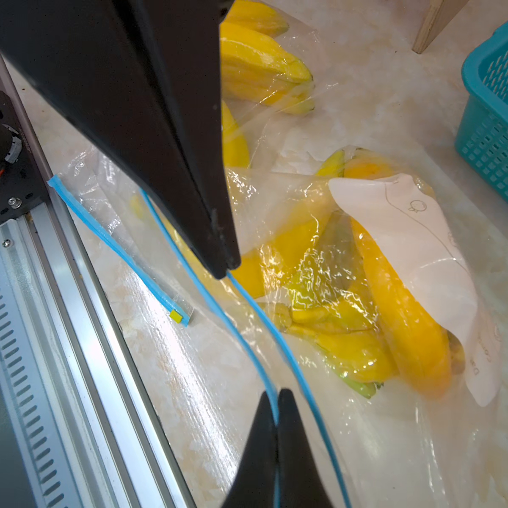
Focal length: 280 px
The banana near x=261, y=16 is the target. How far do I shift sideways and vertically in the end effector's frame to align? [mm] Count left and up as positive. [17, 159]
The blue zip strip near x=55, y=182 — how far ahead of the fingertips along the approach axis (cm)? 30.2
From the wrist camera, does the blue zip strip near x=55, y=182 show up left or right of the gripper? left
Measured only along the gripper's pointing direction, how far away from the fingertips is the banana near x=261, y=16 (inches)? 12.8
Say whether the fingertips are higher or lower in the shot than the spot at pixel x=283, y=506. higher
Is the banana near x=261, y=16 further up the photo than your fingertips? yes
